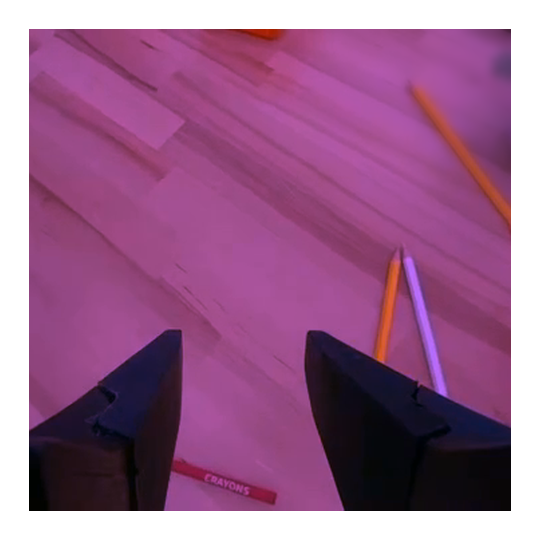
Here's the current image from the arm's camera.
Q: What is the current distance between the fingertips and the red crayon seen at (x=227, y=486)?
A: Approx. 0.230 metres.
